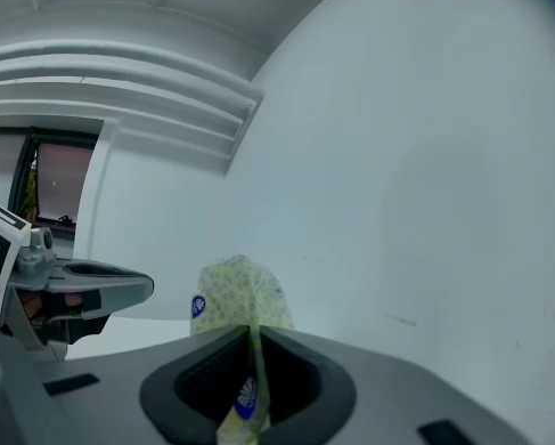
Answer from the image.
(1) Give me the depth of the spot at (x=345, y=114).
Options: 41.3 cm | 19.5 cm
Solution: 41.3 cm
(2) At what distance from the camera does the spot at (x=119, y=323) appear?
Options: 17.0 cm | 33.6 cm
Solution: 33.6 cm
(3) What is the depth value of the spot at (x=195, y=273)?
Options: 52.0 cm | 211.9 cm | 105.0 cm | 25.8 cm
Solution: 105.0 cm
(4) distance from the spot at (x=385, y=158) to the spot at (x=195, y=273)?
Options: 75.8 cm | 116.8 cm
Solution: 116.8 cm
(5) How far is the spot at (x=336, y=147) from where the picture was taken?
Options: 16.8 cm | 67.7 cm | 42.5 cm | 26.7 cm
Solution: 42.5 cm
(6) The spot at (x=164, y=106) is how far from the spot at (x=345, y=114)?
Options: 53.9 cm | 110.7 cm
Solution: 110.7 cm
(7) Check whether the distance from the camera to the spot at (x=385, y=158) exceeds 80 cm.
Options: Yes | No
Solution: No
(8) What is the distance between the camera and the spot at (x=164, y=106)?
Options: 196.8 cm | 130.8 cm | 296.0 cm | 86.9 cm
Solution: 86.9 cm
